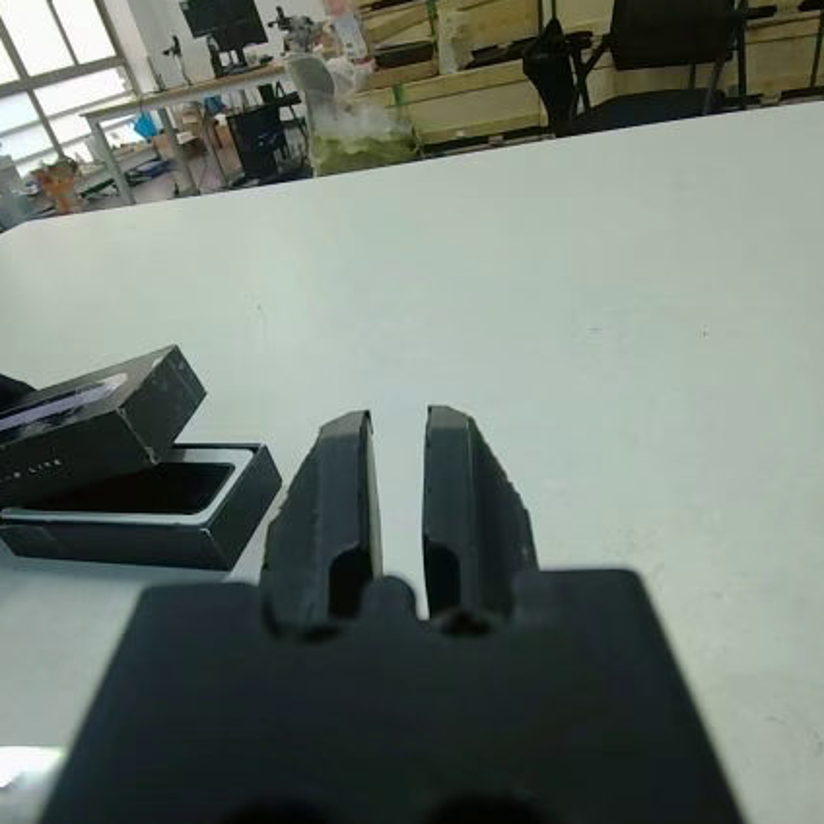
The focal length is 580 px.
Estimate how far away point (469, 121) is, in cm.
244.2
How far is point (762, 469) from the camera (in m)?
0.20
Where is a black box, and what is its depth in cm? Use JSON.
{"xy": [187, 512], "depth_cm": 20.5}
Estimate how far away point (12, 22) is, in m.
3.76
